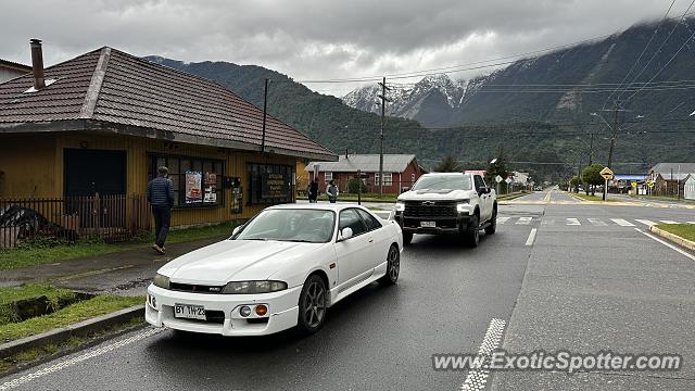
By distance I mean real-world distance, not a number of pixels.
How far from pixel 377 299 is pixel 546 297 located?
7.80 feet

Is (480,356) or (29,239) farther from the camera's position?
(29,239)

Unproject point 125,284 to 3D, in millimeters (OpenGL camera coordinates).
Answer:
(-3395, -1353, -7746)

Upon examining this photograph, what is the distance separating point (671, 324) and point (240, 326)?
4.81 metres

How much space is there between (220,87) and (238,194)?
20.5ft

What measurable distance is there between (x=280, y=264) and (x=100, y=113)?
8.41m

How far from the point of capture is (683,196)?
3034 inches

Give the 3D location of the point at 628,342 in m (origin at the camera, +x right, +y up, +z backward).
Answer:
(2.83, -1.48, -5.10)

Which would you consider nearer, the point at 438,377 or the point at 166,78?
the point at 438,377

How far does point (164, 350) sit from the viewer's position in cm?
494

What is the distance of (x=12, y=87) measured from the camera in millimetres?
14945

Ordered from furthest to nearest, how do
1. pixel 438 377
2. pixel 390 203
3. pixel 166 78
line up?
1. pixel 390 203
2. pixel 166 78
3. pixel 438 377

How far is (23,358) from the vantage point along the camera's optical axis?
465cm

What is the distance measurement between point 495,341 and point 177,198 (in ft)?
37.4

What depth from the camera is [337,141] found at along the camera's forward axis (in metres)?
73.3

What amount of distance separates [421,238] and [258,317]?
1002cm

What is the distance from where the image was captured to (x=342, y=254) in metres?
6.20

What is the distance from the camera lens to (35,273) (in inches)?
332

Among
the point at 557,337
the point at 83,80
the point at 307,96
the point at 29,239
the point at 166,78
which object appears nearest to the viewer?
the point at 557,337

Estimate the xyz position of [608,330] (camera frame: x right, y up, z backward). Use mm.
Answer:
(2845, -1473, -5520)

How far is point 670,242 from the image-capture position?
13539mm

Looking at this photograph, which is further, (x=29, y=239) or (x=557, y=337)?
(x=29, y=239)

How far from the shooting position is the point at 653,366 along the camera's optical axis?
14.6 ft
